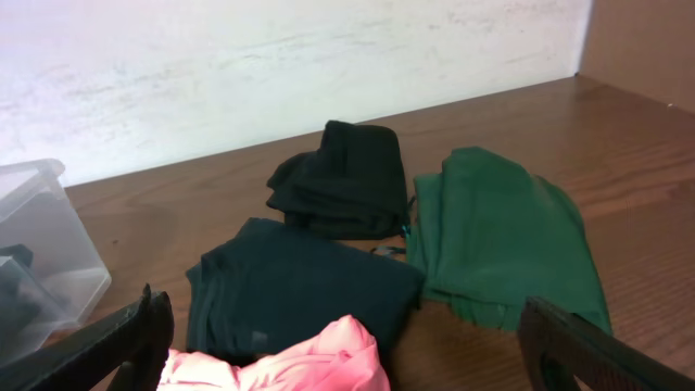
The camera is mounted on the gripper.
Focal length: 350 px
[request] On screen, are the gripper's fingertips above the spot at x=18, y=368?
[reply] Yep
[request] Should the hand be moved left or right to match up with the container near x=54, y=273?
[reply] left
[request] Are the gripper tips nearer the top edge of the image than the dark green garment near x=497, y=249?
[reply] Nope
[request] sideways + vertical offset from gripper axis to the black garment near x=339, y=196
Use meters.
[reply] left: 0.006, down: 0.073
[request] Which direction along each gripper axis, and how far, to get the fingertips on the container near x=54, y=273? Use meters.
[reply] left: 0.275, down: 0.134, forward: 0.195
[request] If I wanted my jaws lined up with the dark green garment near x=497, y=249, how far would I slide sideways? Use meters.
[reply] right: 0.114
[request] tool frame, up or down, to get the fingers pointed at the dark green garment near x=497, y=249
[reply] down
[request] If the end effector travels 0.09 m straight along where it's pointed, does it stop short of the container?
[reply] Yep
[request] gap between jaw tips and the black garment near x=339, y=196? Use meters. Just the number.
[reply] 0.250
